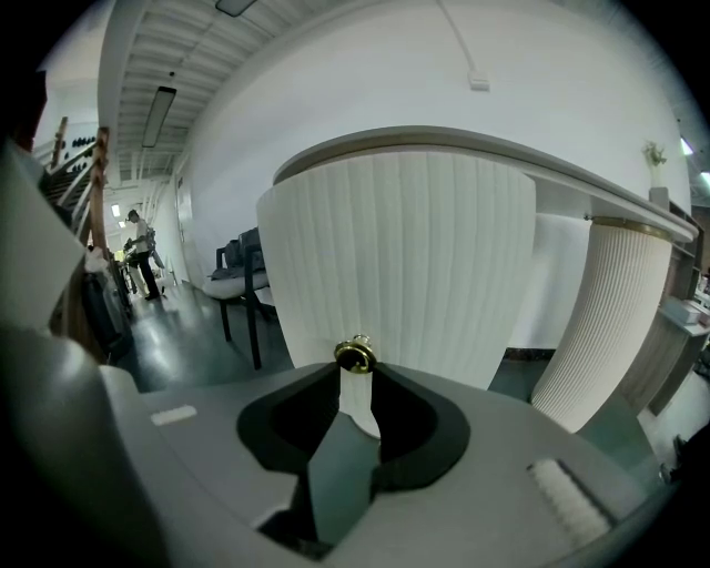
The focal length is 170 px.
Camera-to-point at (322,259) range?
10.8 centimeters.
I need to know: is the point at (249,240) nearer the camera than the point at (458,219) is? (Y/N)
N.
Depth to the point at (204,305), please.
148.7 centimeters.
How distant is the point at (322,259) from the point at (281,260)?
3.8 centimeters.
